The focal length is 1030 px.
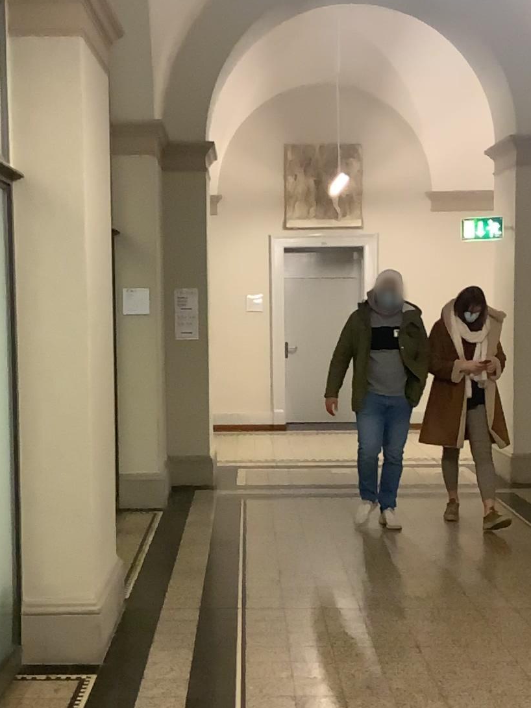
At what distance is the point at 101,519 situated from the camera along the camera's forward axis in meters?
4.95

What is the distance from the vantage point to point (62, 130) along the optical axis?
4631mm

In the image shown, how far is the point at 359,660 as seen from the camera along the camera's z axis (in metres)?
4.55

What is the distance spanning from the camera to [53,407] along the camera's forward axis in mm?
4590

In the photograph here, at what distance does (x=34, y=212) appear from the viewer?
4.48 meters

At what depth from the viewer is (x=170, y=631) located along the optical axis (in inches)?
195

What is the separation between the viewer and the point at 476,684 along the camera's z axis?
4.27m
